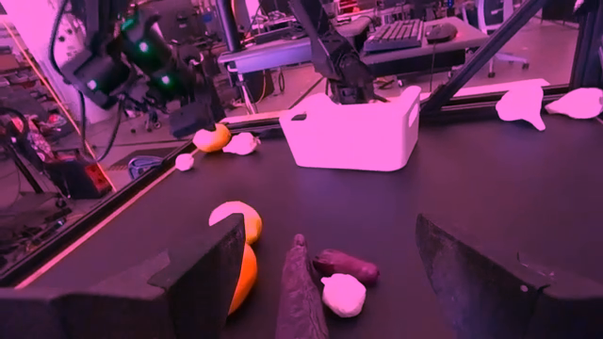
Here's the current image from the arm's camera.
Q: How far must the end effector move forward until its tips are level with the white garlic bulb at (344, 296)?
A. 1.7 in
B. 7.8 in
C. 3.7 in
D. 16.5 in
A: C
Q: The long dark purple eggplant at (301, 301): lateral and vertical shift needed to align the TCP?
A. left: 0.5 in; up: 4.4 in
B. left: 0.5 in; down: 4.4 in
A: B
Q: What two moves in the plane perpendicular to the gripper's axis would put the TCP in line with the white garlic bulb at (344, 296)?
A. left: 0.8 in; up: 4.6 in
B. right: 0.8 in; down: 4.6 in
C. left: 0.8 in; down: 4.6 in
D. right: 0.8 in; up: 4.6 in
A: B
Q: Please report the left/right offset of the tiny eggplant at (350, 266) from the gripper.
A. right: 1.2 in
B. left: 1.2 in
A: A
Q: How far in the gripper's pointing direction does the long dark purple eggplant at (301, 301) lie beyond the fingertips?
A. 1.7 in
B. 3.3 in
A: B
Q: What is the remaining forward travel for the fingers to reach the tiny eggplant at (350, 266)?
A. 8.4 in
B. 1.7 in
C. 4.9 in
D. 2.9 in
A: C
